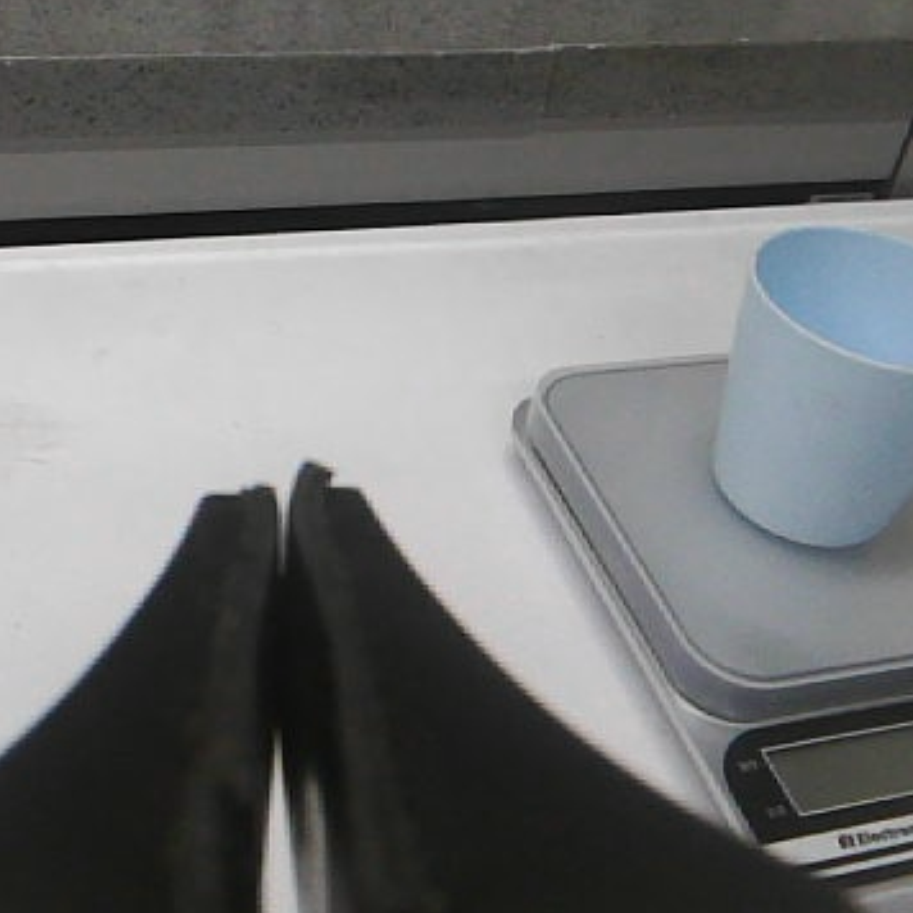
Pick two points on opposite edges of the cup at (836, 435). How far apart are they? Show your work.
Real size ≈ 10.1 cm
Opposite edges: (801, 543), (902, 241)
Size in pixels = √((902 - 801)² + (543 - 241)²) = 318 px
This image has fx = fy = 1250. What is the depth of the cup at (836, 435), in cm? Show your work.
Depth = focal length · real size / size in pixels = 1250 · 10.1 / 318 = 39.7 cm
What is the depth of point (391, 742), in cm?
7.4
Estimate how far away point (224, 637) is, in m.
0.092
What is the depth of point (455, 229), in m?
0.624
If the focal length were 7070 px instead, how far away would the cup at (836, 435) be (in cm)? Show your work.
Depth = focal length · real size / size in pixels = 7070 · 10.1 / 318 = 224.6 cm
